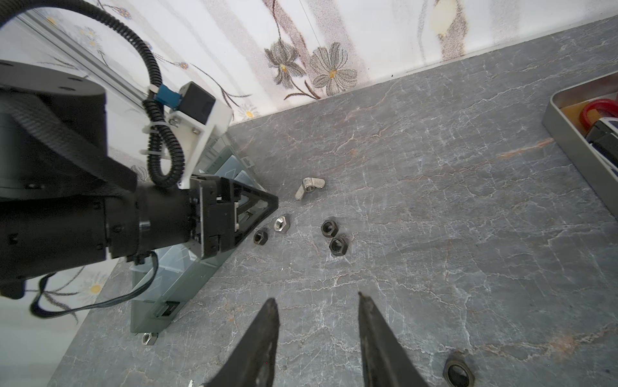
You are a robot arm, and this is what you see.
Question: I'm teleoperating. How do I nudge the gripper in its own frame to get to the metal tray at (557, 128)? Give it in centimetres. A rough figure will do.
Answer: right 25, up 4, forward 16

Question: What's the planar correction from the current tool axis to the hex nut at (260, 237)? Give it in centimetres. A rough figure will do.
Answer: left 9, down 15

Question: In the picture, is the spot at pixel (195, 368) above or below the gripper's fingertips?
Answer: below

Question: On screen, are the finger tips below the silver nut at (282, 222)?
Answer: yes

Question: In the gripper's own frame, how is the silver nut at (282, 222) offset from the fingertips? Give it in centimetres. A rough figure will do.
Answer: left 5, down 12, forward 23

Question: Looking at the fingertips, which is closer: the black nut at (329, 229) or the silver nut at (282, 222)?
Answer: black nut

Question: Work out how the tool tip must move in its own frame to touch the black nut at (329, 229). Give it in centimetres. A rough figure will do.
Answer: right 2, down 10, forward 19

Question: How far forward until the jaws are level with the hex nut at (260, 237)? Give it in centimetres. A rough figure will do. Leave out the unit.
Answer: 23

